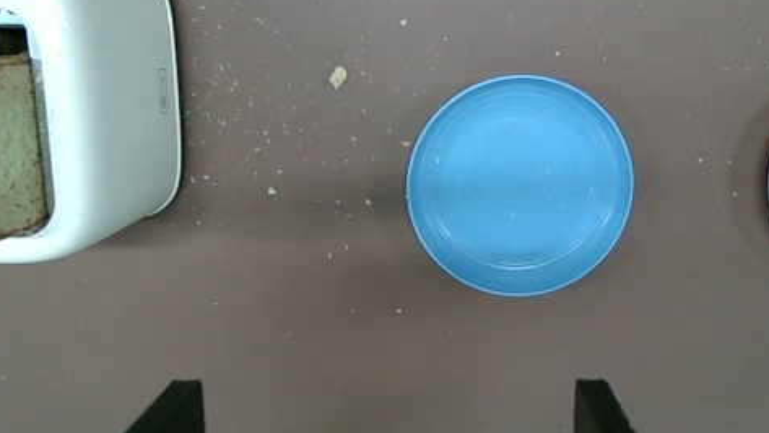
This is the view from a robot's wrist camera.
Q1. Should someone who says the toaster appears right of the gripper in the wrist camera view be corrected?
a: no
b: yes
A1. b

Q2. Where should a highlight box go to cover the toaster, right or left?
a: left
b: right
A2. a

